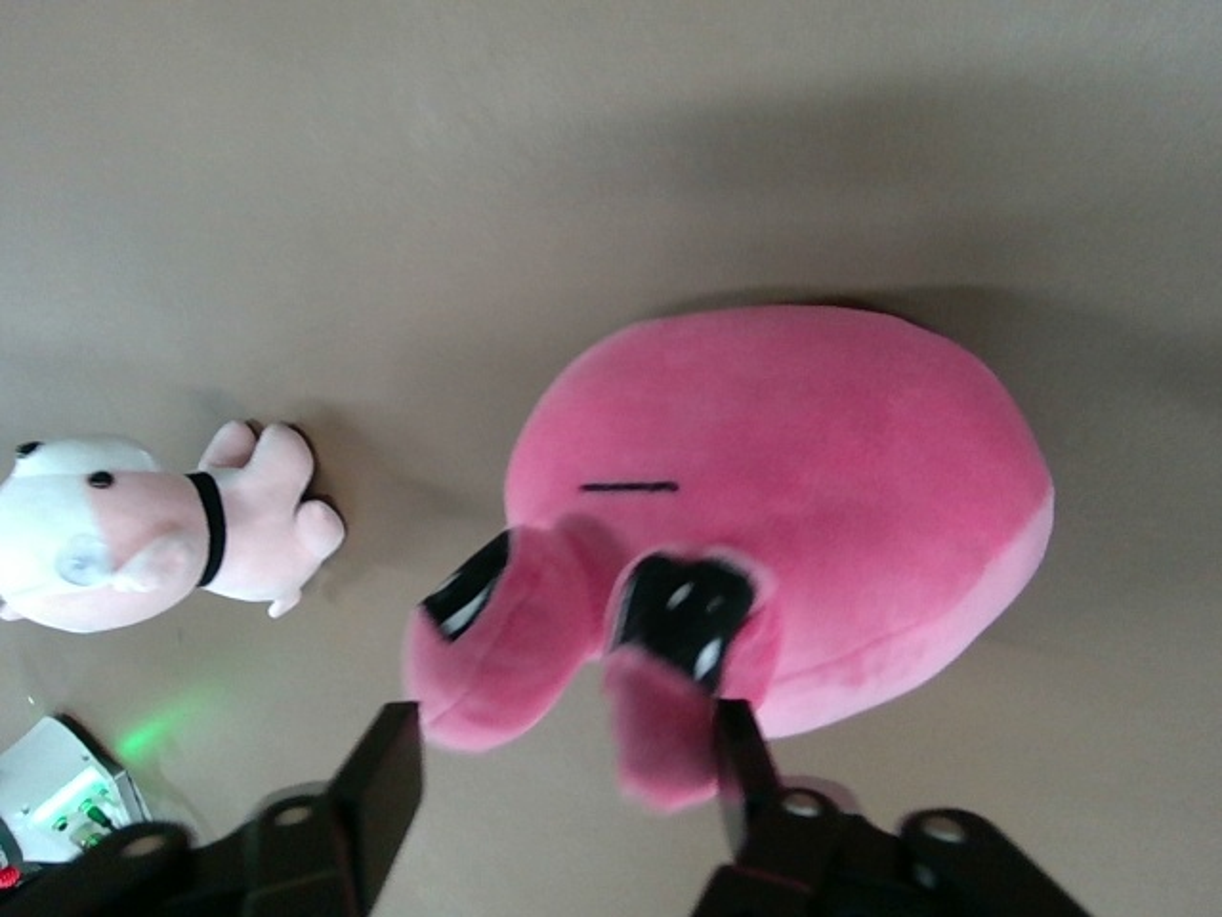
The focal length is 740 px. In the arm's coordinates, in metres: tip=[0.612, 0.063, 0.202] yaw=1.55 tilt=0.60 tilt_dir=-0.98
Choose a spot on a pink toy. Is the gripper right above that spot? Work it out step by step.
Pink toy: pixel (107, 535)
Where the gripper would land: (809, 423)
Error right in the picture ≈ -0.324 m
Error up in the picture ≈ -0.077 m
Picture right, in the arm's axes = (cos(yaw), sin(yaw)) = (cos(1.55), sin(1.55)) = (0.021, 1.000)
Picture up, in the arm's axes = (-sin(yaw), cos(yaw)) = (-1.000, 0.021)
Move = error right · picture right + error up · picture up = -0.324 · (0.021, 1.000) + (-0.077) · (-1.000, 0.021) = (0.070, -0.326) m
Target = tip + move = (0.612, 0.063) + (0.070, -0.326) = (0.682, -0.263) m
Distance to move = √(0.070² + (-0.326)²) = 0.333 m
Lined up (within 0.02 m)? 0.333 ≥ 0.02, so no
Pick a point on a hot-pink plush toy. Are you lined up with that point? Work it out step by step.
Hot-pink plush toy: pixel (774, 507)
Where the gripper would land: (809, 423)
Error right in the picture ≈ 0.023 m (measured in the arm's xy plane; from this camera angle, the point appears left of the landing spot)
Error up in the picture ≈ 0.028 m (measured in the arm's xy plane; from this camera angle, the point appears below the landing spot)
Picture right, in the arm's axes = (cos(yaw), sin(yaw)) = (cos(1.55), sin(1.55)) = (0.021, 1.000)
Picture up, in the arm's axes = (-sin(yaw), cos(yaw)) = (-1.000, 0.021)
Move = error right · picture right + error up · picture up = 0.023 · (0.021, 1.000) + 0.028 · (-1.000, 0.021) = (-0.028, 0.024) m
Target = tip + move = (0.612, 0.063) + (-0.028, 0.024) = (0.584, 0.087) m
Distance to move = √((-0.028)² + 0.024²) = 0.037 m
Lined up (within 0.02 m)? 0.037 ≥ 0.02, so no
